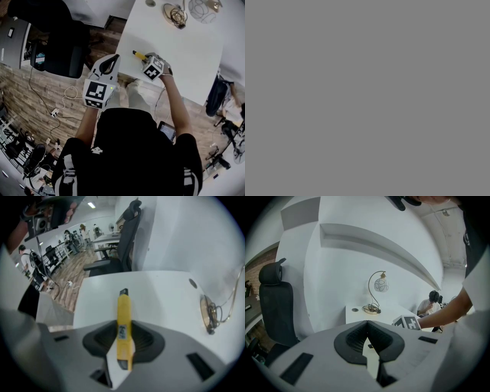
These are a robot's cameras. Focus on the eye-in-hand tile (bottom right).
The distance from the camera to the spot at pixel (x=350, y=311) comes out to 51.9 cm.
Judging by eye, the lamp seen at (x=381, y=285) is 45.9 cm from the camera.
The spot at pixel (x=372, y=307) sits 60.4 cm from the camera.
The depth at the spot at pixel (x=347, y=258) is 49.7 cm.
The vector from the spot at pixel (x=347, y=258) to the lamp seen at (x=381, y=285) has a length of 41.0 cm.
